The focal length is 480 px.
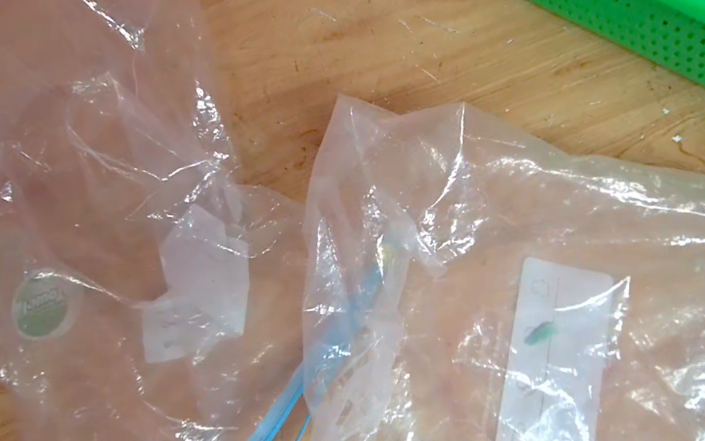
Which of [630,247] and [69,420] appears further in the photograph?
[69,420]

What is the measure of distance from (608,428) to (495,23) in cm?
25.4

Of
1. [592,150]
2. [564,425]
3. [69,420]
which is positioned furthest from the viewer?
[69,420]

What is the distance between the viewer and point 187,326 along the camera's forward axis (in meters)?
0.328

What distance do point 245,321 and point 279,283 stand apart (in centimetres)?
3.1

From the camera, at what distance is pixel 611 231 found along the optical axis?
28.3 cm

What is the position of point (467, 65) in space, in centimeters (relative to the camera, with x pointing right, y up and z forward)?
(8.2, 10.2, 33.0)

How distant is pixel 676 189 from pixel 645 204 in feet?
0.068

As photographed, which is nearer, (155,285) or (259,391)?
(259,391)

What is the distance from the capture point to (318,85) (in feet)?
1.154

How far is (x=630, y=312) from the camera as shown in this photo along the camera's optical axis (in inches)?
10.67

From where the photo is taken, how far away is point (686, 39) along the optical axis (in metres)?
0.252

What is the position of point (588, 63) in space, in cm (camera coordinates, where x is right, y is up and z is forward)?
(16.1, 10.0, 31.2)

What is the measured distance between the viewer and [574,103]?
308mm

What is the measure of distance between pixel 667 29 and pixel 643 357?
6.87 inches

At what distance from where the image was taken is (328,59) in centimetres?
35.5

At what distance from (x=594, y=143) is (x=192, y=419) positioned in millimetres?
303

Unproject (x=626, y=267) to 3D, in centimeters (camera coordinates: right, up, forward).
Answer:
(16.5, -2.6, 27.7)

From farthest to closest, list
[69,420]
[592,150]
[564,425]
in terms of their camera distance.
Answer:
[69,420] → [592,150] → [564,425]

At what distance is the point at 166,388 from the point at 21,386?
0.338 feet

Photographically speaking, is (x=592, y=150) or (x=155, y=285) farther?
(x=155, y=285)

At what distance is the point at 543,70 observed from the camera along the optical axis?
1.043 feet

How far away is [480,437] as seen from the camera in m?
0.273
